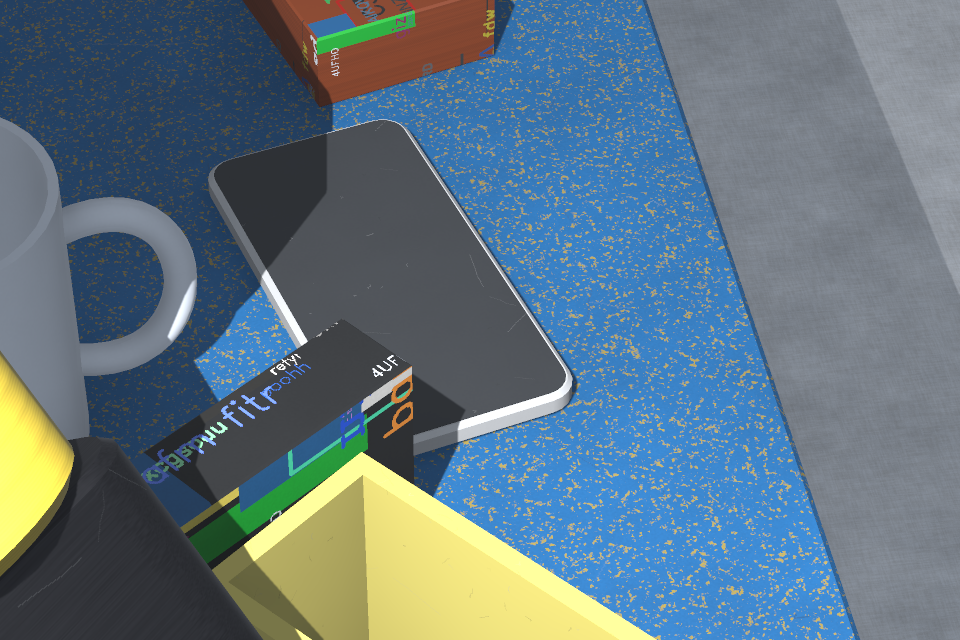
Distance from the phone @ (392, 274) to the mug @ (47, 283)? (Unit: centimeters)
14.0 cm.
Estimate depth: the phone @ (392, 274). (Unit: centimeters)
89.2 cm.
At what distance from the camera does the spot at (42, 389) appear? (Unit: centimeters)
80.5 cm.
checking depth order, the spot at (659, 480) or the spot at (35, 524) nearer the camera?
The spot at (35, 524).
